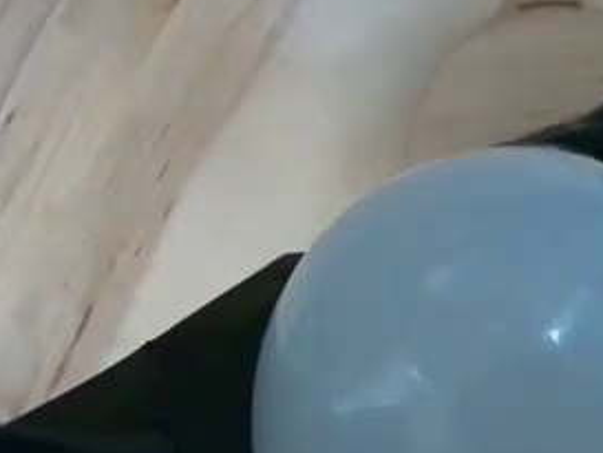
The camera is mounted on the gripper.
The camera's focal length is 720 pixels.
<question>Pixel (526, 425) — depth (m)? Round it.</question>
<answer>Approximately 0.07 m.</answer>
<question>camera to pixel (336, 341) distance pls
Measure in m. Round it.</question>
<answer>Approximately 0.08 m.</answer>
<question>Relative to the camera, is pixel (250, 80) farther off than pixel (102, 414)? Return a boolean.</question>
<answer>True</answer>
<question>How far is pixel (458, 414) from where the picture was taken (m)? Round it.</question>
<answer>Approximately 0.07 m.</answer>
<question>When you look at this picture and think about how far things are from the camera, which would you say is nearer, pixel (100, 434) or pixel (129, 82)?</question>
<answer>Pixel (100, 434).</answer>
